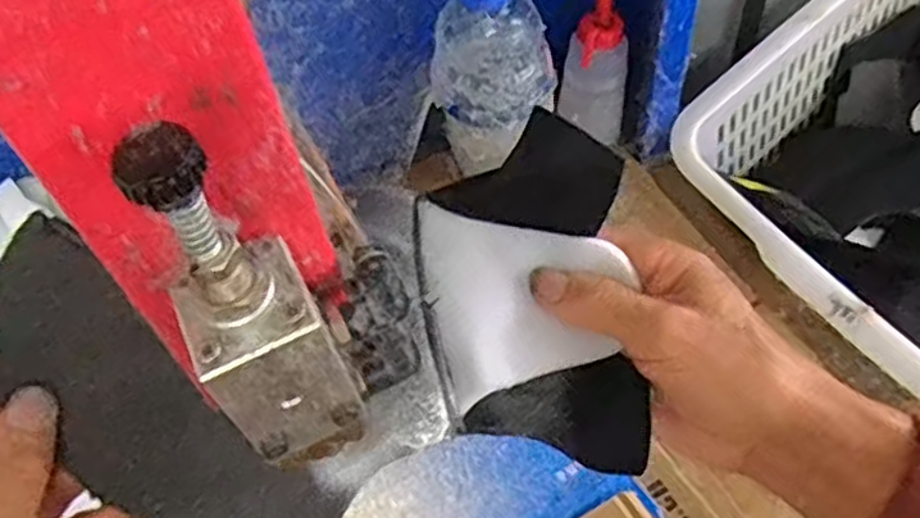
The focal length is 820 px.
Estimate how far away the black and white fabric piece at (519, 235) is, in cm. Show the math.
Edges: (544, 108), (584, 465)
Real size: about 14.7 cm
Size in pixels = sqrt((584 - 544)^2 + (465 - 108)^2) = 359 px
Distance = focal length * real size / size in pixels = 820 * 14.7 / 359 = 33.6 cm
